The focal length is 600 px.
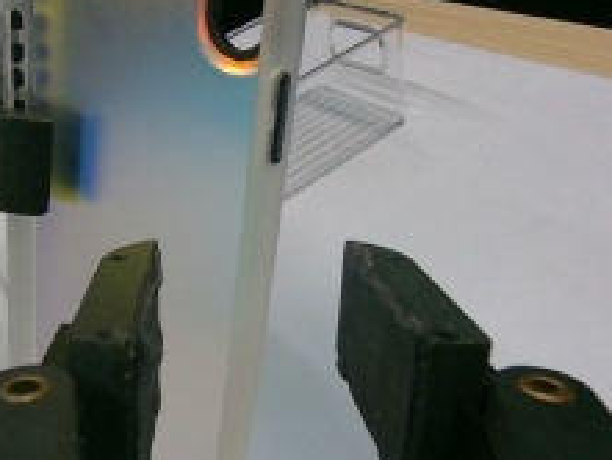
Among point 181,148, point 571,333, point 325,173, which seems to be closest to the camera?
point 181,148

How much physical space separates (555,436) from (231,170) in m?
0.074

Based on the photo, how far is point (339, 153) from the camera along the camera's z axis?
414 millimetres

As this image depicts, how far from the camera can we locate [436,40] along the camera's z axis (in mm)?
514

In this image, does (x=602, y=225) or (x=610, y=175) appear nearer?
(x=602, y=225)

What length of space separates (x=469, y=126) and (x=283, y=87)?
0.330 meters

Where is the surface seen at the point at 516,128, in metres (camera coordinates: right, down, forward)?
(0.128, -0.062, 0.404)

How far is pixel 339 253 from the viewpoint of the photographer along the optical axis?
0.343 metres

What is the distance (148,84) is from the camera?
0.120 metres

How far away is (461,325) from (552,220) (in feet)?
0.923

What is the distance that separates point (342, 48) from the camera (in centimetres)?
43.7

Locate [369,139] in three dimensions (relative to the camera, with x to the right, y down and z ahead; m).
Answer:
(0.040, -0.060, 0.419)

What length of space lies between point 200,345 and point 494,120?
327 millimetres

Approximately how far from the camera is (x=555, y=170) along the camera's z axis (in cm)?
36.8

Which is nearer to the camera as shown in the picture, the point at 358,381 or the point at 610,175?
the point at 358,381

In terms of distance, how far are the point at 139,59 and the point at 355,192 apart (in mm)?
268

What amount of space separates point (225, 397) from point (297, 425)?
0.135 m

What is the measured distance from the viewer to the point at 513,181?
366 millimetres

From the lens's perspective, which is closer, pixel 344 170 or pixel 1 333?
pixel 1 333

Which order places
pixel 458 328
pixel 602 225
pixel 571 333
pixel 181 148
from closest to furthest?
pixel 458 328
pixel 181 148
pixel 571 333
pixel 602 225

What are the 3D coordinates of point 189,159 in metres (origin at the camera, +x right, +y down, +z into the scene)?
(-0.024, -0.014, 0.121)

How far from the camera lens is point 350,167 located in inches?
15.80

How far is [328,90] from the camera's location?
477mm
